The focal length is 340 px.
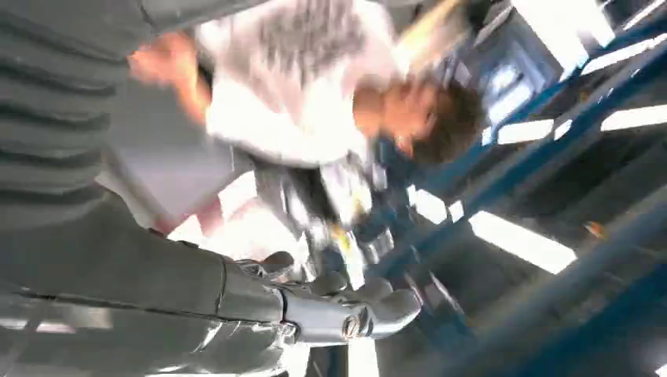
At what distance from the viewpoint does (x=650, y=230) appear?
200.2 cm
